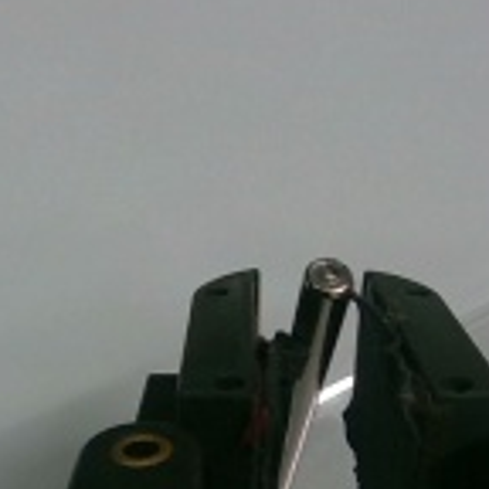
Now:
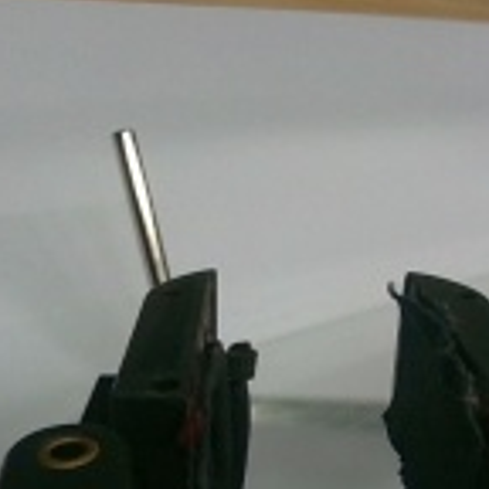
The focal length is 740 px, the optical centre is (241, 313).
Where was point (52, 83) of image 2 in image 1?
[62, 57]
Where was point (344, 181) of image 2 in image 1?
[454, 105]
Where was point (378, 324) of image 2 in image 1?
out of view
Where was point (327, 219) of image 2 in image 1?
[436, 162]
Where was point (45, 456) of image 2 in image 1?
on the gripper
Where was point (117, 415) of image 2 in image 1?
on the gripper
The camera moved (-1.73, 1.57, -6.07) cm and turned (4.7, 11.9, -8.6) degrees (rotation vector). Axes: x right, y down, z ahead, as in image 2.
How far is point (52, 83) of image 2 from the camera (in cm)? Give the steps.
In image 1: (62, 57)
Lens distortion: small
Corrected for the turn = (62, 57) rotated by (-4.7, -11.9, 8.6) degrees = (-65, 72)
Parallax in x = -65 - 52 = -117 px
Pixels from centre = -65 - 241 = -306 px
Depth = (focal length · move right - pixels from centre · move ahead) / parallax = (740 · (-1.73) - (-306) · (-6.07)) / (-117) = (-1280.2 - 1857.42) / (-117) = -3137.62 / (-117) = 26.8 cm
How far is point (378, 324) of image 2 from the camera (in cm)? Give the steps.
In image 1: out of view, so can't triangulate
Depth by eye ≈ 25.0 cm
